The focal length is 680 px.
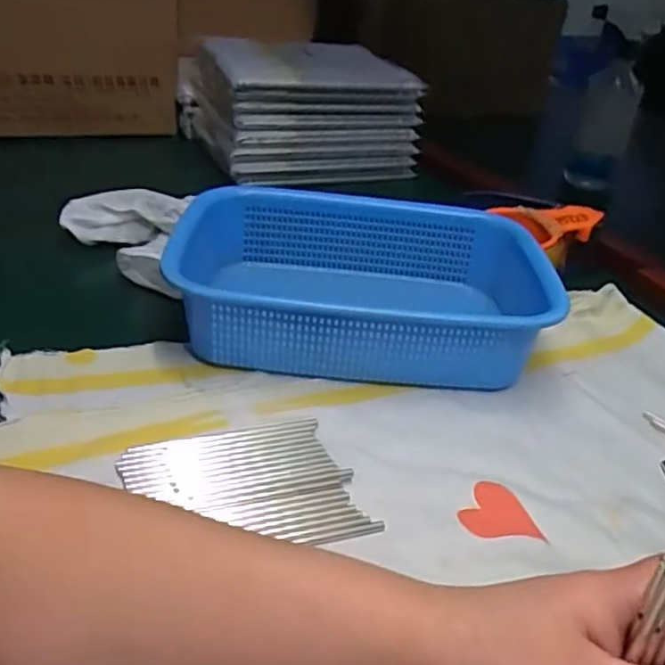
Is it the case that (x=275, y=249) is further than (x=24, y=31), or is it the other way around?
(x=24, y=31)

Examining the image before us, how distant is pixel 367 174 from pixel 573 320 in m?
0.375

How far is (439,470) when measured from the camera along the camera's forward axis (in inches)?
16.52

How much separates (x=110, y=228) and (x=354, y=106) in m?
0.351

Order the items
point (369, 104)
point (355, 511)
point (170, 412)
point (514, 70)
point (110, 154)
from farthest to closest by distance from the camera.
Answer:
point (514, 70), point (110, 154), point (369, 104), point (170, 412), point (355, 511)

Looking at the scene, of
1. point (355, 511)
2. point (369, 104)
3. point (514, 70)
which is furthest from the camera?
point (514, 70)

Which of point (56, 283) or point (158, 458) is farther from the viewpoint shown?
point (56, 283)

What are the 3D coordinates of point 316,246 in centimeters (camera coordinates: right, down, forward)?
(-1.5, -7.9, 62.8)

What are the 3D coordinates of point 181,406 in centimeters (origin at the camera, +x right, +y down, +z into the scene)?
(-10.0, 4.9, 45.1)

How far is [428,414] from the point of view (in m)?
0.467

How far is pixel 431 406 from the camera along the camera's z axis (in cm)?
47.5

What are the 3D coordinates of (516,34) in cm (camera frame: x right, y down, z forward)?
(27.1, -43.8, 99.8)

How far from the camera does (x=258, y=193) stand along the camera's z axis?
602mm

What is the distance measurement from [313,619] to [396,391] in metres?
0.248

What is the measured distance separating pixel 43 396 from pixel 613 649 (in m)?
0.363

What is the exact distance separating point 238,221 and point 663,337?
37.7cm

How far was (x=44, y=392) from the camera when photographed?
450 mm

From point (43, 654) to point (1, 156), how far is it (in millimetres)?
778

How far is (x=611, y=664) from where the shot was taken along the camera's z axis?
0.752 ft

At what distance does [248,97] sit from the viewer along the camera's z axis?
0.774 meters

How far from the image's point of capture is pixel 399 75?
84.6 cm

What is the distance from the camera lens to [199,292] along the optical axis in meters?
0.445

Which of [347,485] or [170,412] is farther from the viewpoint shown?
[170,412]
